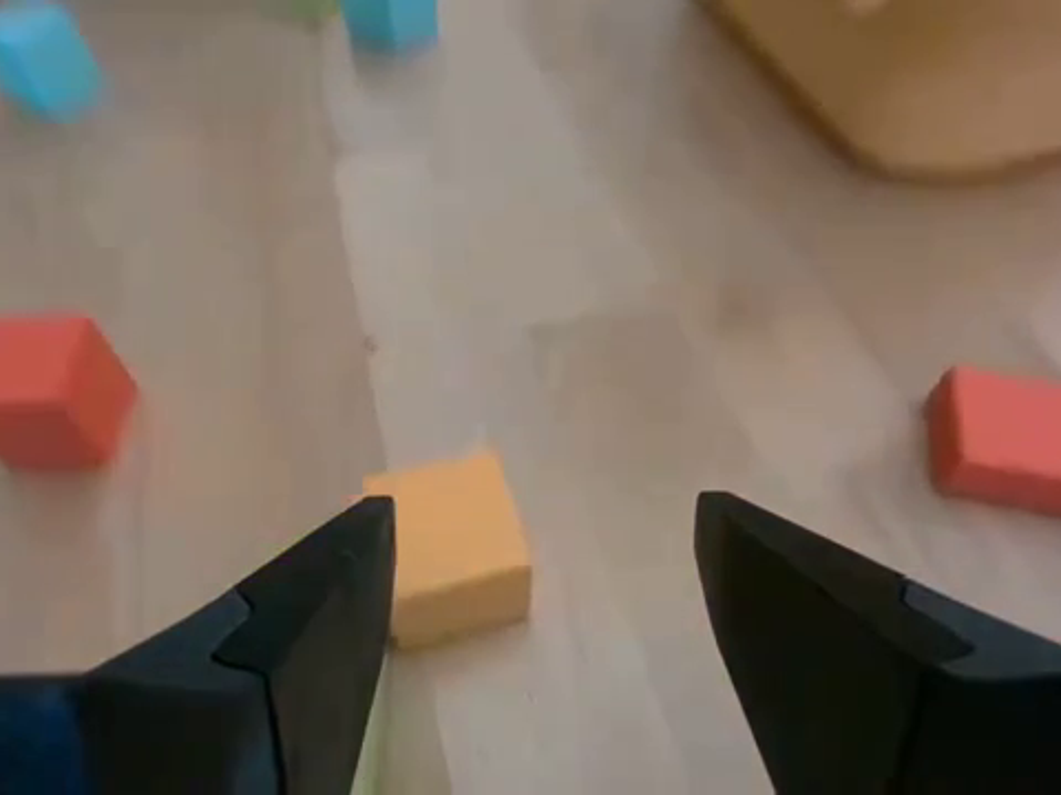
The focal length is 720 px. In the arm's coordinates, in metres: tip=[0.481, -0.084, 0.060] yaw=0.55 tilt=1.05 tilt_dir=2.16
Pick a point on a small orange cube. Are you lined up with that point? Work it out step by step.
Small orange cube: pixel (452, 573)
Where the gripper would land if lowered straight down: (540, 667)
Error right in the image ≈ -0.017 m
Error up in the image ≈ 0.009 m
Image right, in the arm's axes = (cos(yaw), sin(yaw)) = (cos(0.55), sin(0.55)) = (0.853, 0.523)
Image up, in the arm's axes = (-sin(yaw), cos(yaw)) = (-0.523, 0.853)
Move = error right × image right + error up × image up = -0.017 × (0.853, 0.523) + 0.009 × (-0.523, 0.853) = (-0.019, -0.001) m
Goal = tip + move = (0.481, -0.084) + (-0.019, -0.001) = (0.462, -0.085) m
Distance to move = √((-0.019)² + (-0.001)²) = 0.019 m
Lined up (within 0.02 m)? 0.019 < 0.02, so yes
